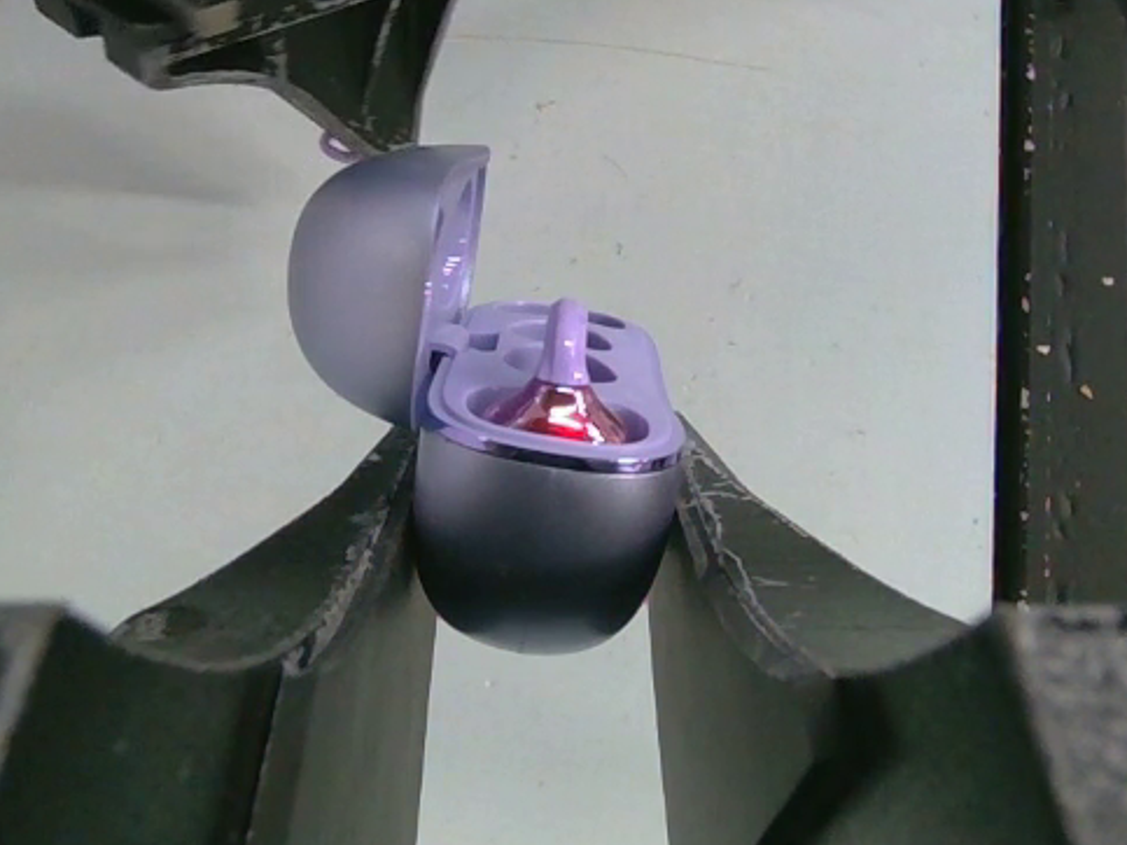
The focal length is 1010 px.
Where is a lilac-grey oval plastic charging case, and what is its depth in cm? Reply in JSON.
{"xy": [544, 510], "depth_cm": 9.8}
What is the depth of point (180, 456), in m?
0.374
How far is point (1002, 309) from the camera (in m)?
0.383
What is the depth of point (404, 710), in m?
0.103
